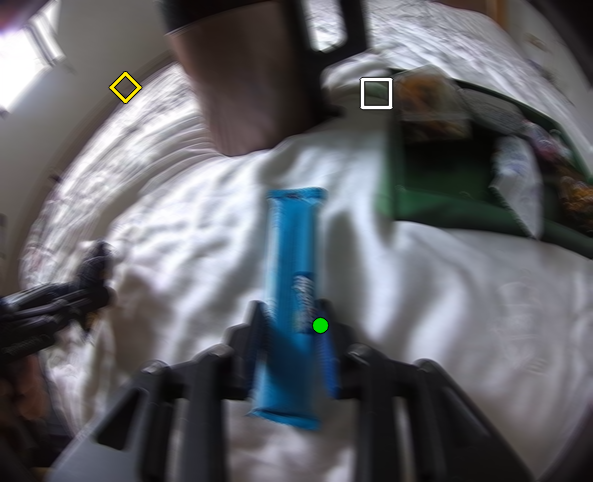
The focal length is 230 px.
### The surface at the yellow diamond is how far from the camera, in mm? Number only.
895

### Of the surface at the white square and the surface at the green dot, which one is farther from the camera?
surface at the white square

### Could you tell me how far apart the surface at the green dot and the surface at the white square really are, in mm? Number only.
273

